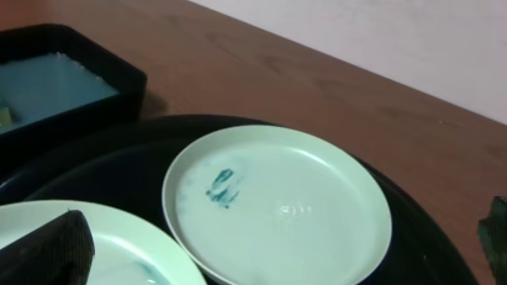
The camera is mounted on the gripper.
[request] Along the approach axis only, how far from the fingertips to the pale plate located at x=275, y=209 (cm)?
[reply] 19.4 centimeters
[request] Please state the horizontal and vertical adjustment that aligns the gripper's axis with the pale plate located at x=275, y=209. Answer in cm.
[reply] 0.2 centimeters left, 15.9 centimeters down
